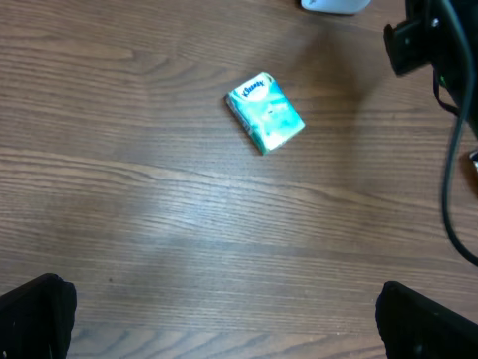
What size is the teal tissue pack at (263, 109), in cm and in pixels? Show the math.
Actual size ~ 7.4 cm
Opposite edges: (245, 83), (285, 141)
Apparent size = sqrt((285 - 245)**2 + (141 - 83)**2) = 70 px
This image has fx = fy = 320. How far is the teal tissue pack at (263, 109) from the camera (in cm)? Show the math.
Distance from the camera = focal length * actual size / apparent size = 320 * 7.4 / 70 = 33.8 cm
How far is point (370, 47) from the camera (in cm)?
41.3
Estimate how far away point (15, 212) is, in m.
0.300
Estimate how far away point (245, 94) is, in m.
0.337
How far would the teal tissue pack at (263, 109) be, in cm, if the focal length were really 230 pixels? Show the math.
Distance from the camera = focal length * actual size / apparent size = 230 * 7.4 / 70 = 24.3 cm
